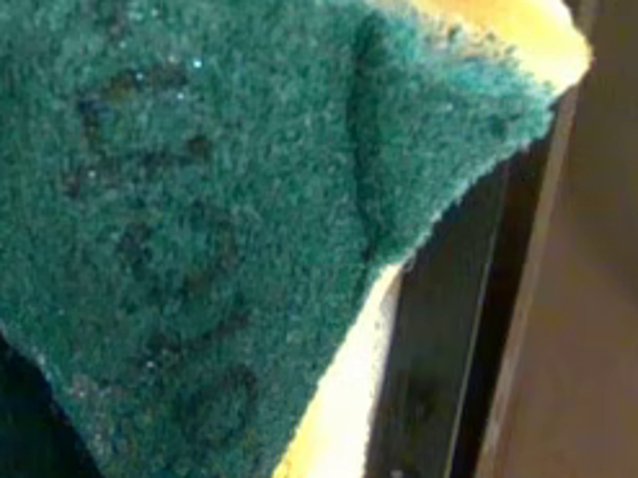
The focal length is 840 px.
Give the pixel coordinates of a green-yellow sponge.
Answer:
(112, 197)

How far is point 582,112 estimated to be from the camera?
24.2 centimetres

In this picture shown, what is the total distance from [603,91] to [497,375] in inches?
3.25

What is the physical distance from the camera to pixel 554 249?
0.238m

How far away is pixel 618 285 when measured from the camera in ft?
0.791

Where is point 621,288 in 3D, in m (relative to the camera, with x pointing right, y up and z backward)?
(0.079, -0.014, -0.241)

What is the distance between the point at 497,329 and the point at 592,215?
4.5cm

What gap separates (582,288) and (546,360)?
0.022 metres

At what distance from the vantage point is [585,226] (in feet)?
0.787

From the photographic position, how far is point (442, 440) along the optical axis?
21.1 cm

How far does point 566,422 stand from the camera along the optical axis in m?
0.236

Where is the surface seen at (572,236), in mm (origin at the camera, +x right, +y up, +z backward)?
(66, 0, -239)

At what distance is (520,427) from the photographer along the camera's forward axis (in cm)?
23.3

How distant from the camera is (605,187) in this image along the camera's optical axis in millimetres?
242
